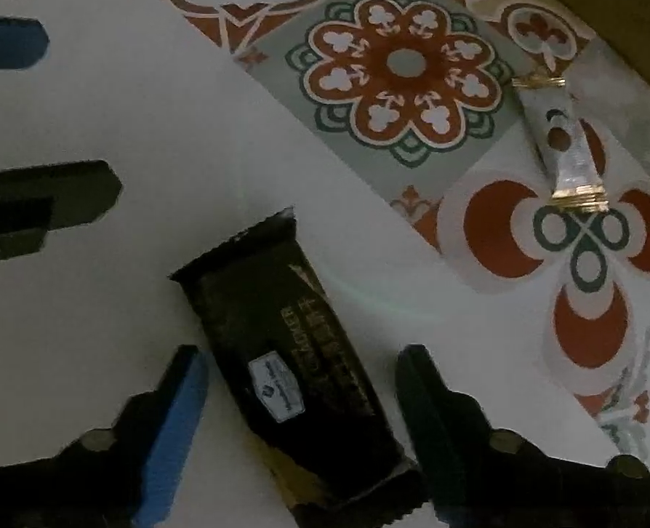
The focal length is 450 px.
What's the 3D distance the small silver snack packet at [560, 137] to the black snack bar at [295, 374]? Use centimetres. Approx. 12.0 centimetres
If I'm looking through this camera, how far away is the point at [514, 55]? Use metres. Approx. 0.161 metres
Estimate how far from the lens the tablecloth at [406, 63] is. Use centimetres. Approx. 15.6 centimetres
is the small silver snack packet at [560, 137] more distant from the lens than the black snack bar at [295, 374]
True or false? True
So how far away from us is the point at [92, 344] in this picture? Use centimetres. Approx. 12.2 centimetres
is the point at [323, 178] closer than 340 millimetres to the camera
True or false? True
